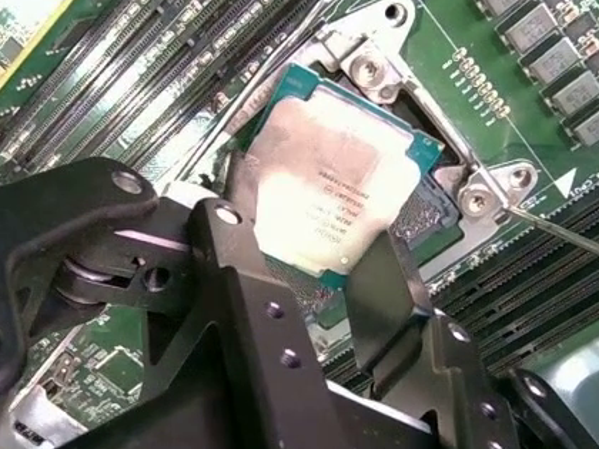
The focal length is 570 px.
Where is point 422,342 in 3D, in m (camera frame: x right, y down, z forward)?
(0.025, 0.024, 0.114)

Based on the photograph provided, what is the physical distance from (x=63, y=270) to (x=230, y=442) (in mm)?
47

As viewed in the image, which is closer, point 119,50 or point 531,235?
point 119,50

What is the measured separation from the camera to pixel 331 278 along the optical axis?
16.0 cm

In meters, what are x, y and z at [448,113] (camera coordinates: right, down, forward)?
(0.038, -0.029, 0.151)

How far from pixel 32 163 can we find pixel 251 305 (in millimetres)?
102

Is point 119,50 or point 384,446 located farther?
point 119,50

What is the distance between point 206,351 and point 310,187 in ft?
0.226

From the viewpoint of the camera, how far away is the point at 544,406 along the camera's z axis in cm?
11.0

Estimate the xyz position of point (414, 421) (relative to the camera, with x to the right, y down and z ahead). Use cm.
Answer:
(1.9, 3.2, 9.1)

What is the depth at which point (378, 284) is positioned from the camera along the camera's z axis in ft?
0.457

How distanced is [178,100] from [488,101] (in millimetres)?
80

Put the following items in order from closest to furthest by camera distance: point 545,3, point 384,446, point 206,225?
point 384,446 → point 206,225 → point 545,3

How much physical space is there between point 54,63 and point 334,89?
6.9 centimetres

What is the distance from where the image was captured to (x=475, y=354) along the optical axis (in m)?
0.112

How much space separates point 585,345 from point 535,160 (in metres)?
0.068

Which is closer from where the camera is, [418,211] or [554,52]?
[554,52]

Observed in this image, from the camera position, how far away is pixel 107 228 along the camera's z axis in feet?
0.318

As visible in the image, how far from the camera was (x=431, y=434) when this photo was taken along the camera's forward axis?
0.296 ft

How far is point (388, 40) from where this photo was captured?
14.2 centimetres

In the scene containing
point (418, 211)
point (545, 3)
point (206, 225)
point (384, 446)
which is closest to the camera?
point (384, 446)

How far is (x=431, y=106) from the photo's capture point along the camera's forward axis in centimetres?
14.6

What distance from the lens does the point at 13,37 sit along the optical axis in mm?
145
